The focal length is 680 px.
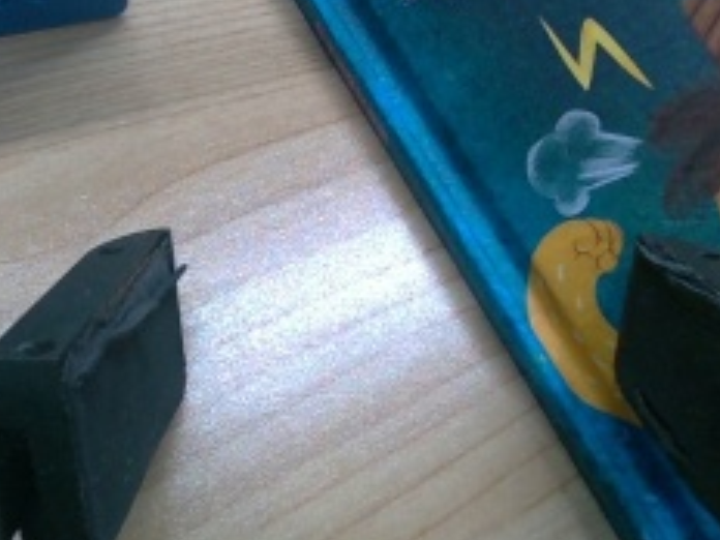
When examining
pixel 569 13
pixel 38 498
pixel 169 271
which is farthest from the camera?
pixel 569 13

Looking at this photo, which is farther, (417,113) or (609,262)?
(417,113)

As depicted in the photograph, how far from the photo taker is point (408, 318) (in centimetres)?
11.7

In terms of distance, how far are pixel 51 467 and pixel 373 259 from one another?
0.220 ft

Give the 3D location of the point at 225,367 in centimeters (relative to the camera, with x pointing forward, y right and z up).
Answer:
(10.7, -2.2, -1.6)

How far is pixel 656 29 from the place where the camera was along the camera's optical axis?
10.8 cm

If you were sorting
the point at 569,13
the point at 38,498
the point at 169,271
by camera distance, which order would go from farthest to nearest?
the point at 569,13
the point at 169,271
the point at 38,498

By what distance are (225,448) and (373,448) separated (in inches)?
0.92

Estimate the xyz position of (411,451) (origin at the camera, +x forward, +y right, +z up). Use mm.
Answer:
(107, 8, -29)

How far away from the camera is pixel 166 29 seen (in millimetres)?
132

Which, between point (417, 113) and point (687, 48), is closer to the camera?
point (687, 48)

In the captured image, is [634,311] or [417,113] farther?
[417,113]

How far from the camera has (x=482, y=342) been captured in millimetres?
118

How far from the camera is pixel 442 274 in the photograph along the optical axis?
0.121 m

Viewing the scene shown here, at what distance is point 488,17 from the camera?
131 mm

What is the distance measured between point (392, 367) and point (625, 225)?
44 millimetres

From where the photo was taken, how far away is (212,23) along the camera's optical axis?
0.134m

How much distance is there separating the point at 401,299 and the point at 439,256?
0.038 ft

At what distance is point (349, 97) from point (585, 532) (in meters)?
0.089

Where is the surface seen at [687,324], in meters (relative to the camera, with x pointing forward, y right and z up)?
(0.083, 0.040, -0.007)

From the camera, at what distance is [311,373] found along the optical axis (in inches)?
4.31

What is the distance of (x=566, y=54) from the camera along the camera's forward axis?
0.381 feet
